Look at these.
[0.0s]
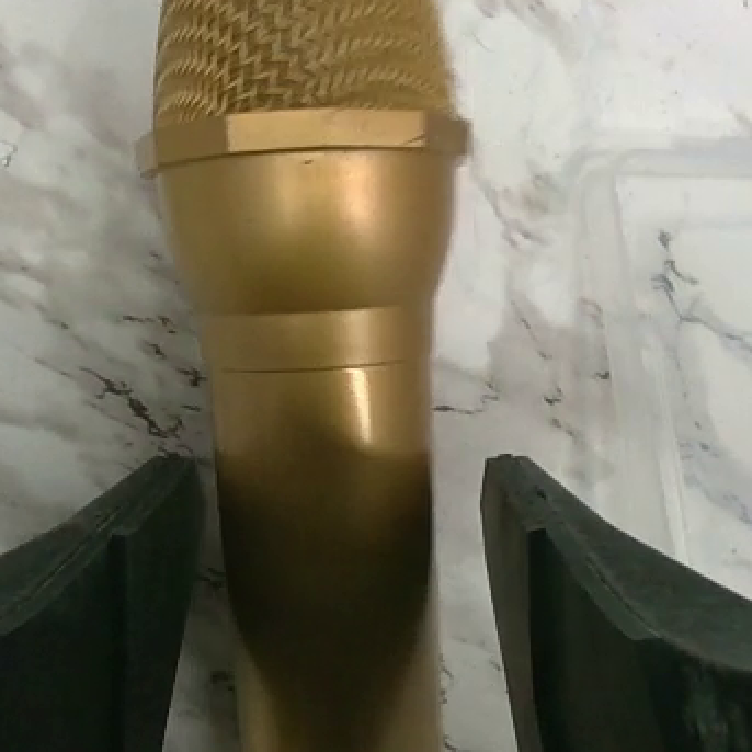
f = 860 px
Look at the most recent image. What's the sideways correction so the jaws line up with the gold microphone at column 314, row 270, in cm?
left by 0.2
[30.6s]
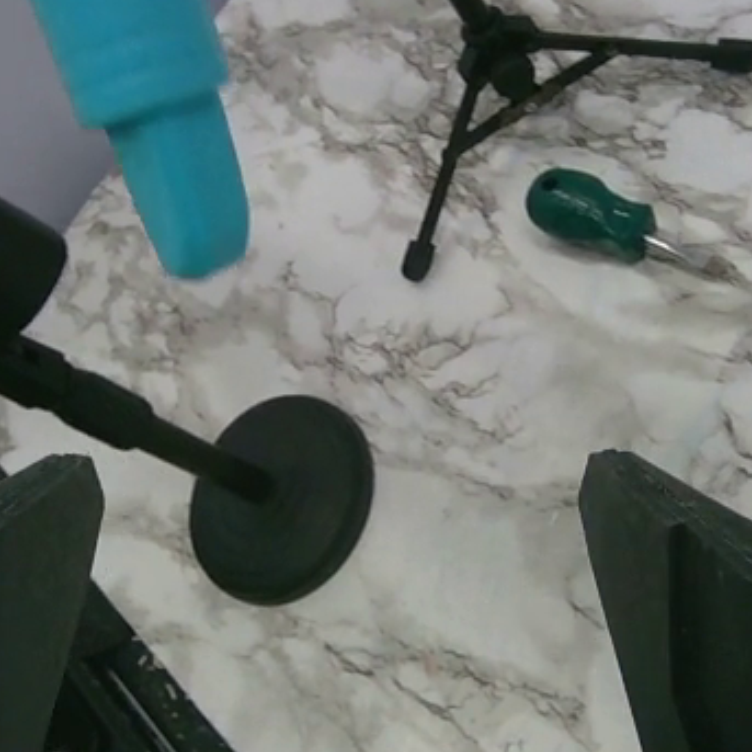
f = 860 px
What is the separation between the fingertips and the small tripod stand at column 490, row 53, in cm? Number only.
32.3
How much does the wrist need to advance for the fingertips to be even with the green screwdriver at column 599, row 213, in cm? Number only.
21.9
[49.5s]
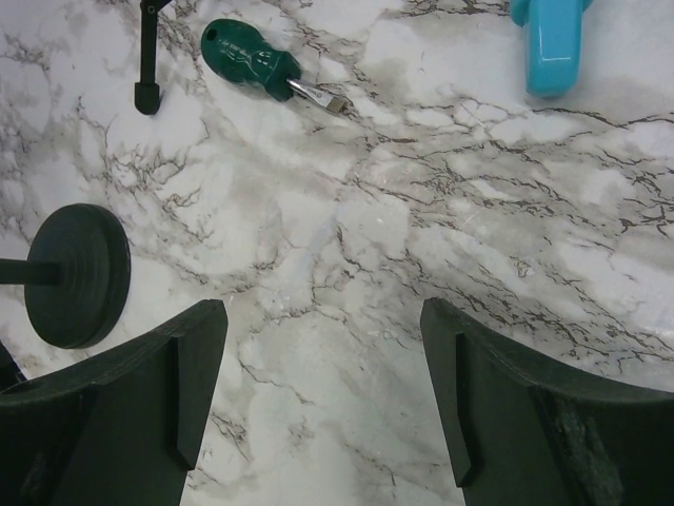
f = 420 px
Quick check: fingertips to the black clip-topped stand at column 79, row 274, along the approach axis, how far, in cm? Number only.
9.7
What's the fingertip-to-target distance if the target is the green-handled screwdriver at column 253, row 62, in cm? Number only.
15.4
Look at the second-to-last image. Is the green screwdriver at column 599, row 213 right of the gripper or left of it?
right
